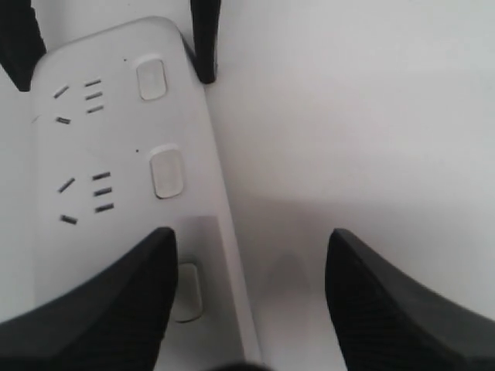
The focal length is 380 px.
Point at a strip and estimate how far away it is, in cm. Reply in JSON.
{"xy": [117, 147], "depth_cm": 14.6}
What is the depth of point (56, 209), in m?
0.142
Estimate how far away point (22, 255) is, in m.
0.165
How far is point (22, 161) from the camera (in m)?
0.178
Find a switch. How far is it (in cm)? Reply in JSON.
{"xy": [188, 290], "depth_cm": 12.4}
